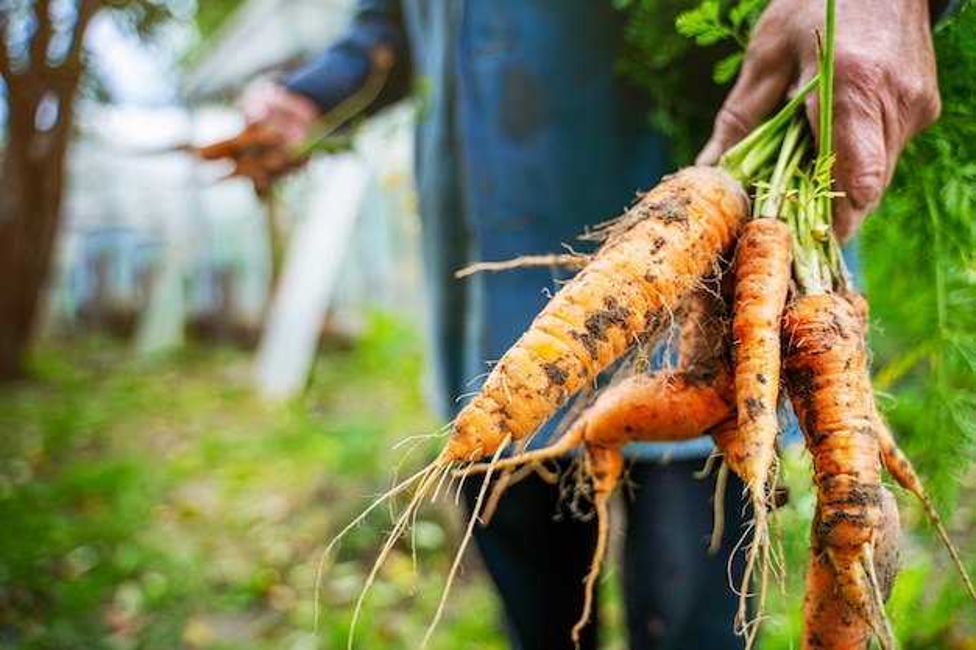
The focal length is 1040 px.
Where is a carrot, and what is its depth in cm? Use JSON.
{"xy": [758, 376], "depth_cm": 46.5}
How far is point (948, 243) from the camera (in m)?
0.555
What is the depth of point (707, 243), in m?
0.485
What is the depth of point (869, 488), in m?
0.450
